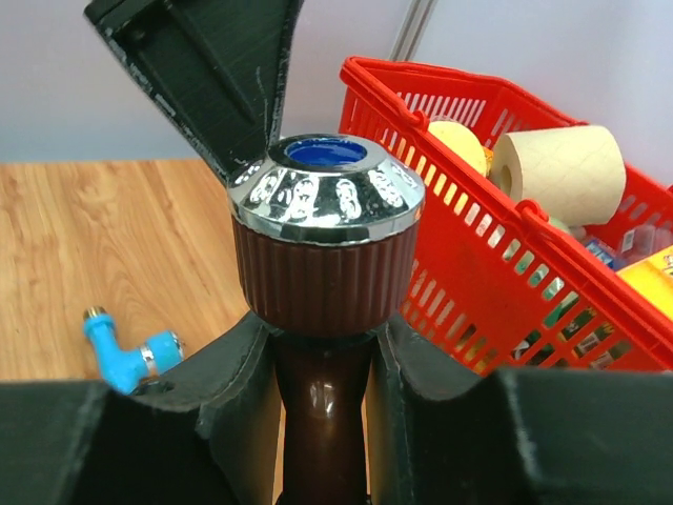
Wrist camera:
Please report the distance between the lens and the surface at column 11, row 305. Measure in cm.
Answer:
~41.2 centimetres
How far away from the viewer does the surface at column 13, row 96 sit (cm)?
Answer:
~55.8 centimetres
Checking: how far is the surface at column 538, row 95 from my camera right now (cm)?
Answer:
~67.0 centimetres
How much farther away does the surface at column 246, row 125 sit than the surface at column 309, row 144 (cm)?
Answer:
~7.3 centimetres
Estimate the camera's range to the surface at column 430, row 54. Measure in cm.
Answer:
~81.1 centimetres
How far from the surface at column 13, row 96 is the surface at column 430, row 54 (cm)?
Answer:
~65.4 centimetres
